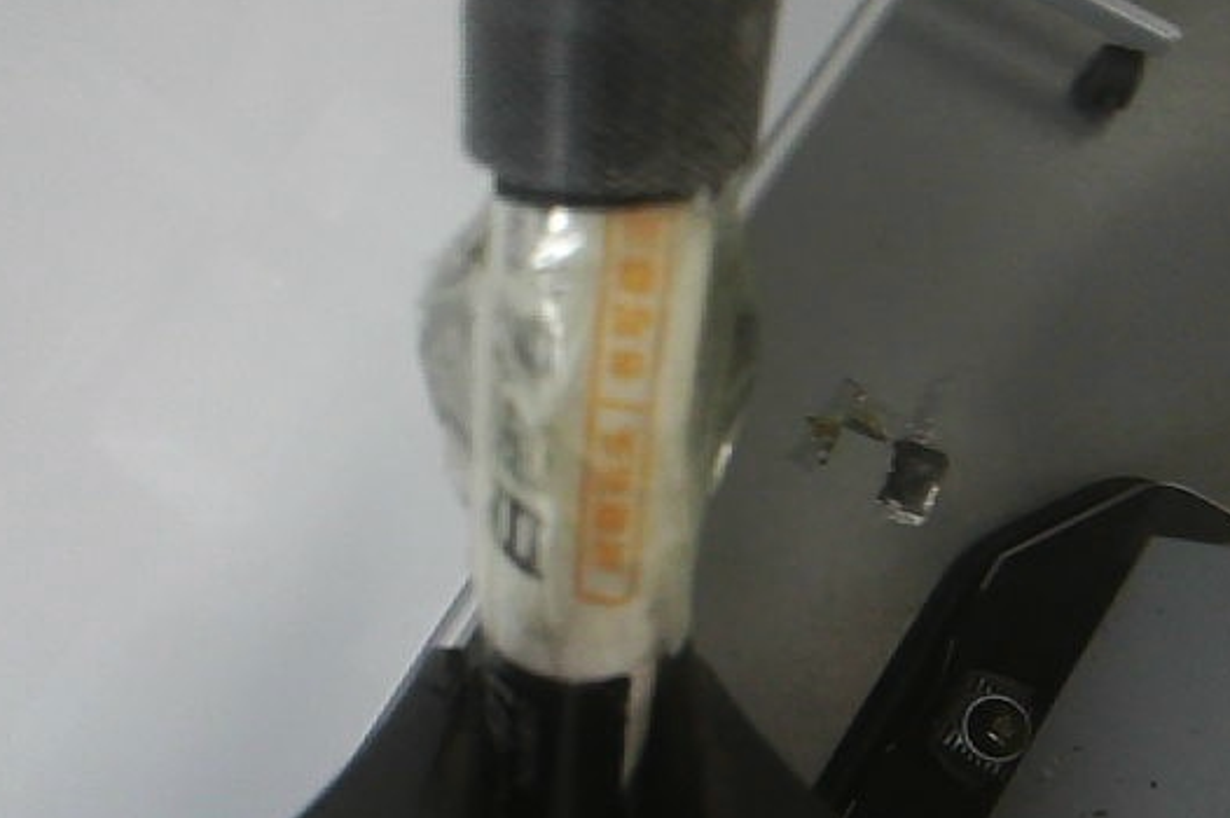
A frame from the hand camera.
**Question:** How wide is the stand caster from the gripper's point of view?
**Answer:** 2.1 inches

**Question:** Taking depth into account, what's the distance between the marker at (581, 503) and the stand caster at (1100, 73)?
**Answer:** 45.4 inches

